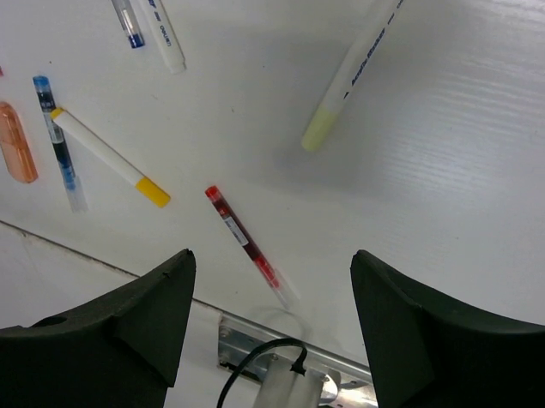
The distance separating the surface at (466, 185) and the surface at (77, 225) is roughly 0.390m.
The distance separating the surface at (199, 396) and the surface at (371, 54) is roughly 0.553m.
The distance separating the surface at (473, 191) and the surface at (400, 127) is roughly 0.062m.
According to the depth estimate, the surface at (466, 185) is 0.207m from the camera.
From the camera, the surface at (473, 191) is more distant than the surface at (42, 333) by 0.148m.
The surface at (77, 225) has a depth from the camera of 0.388m.
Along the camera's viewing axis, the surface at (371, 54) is 0.182m out.
